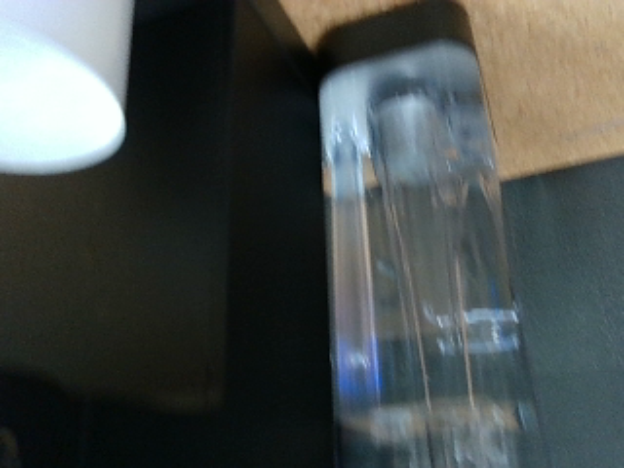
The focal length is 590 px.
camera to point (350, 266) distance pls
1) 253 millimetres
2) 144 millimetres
1)
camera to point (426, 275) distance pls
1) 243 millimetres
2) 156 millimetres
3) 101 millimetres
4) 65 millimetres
1)
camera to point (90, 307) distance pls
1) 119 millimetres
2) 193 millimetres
2)
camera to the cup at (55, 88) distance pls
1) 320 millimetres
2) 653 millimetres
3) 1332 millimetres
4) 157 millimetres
4)
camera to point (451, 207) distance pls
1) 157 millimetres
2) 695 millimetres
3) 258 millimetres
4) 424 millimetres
3)
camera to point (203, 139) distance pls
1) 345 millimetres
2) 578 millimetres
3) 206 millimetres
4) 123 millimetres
3)
